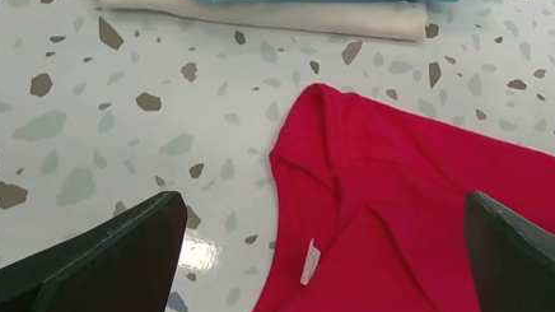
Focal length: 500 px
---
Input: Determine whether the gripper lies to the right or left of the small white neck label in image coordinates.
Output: right
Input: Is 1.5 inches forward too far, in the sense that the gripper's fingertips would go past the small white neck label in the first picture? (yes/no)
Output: no
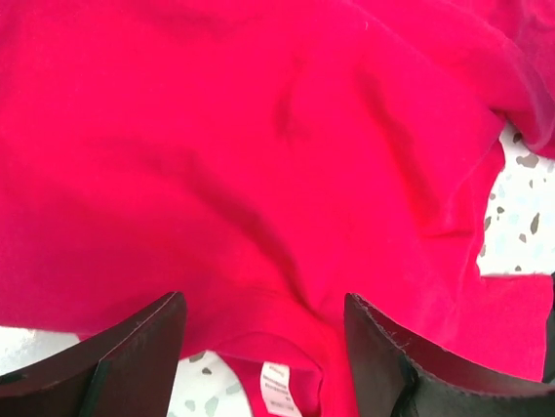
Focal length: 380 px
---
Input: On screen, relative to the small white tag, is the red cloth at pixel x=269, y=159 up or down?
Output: up
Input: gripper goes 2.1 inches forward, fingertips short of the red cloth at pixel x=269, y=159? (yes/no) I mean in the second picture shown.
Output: yes
